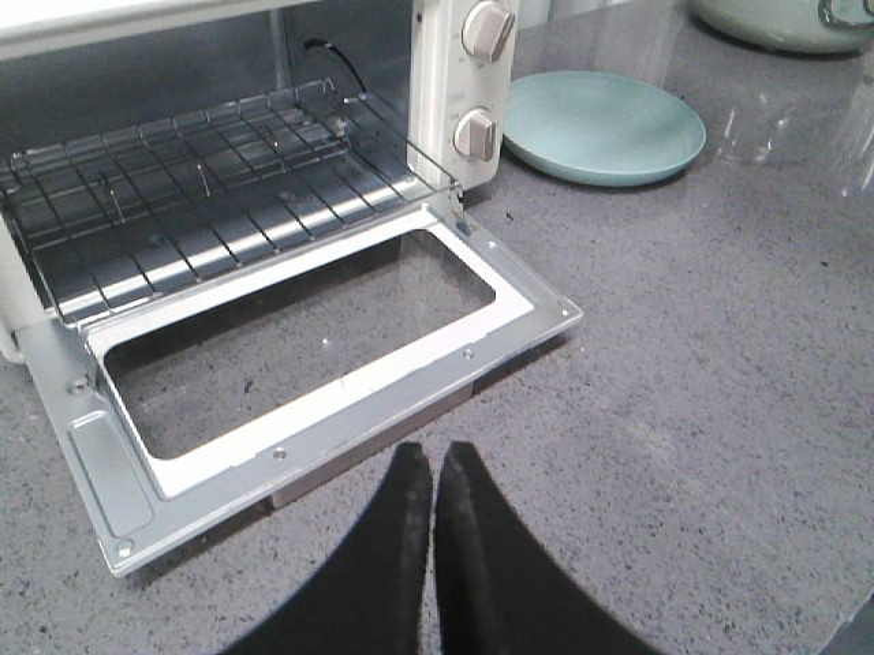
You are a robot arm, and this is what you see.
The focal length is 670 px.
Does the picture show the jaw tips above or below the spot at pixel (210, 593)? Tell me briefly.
The jaw tips appear above the spot at pixel (210, 593) in the picture.
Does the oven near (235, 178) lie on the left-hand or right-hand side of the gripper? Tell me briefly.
From what I can see, left.
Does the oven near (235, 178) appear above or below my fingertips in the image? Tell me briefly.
The oven near (235, 178) appears above the fingertips in the image.
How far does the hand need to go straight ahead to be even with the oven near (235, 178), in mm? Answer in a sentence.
That'd be 405mm.
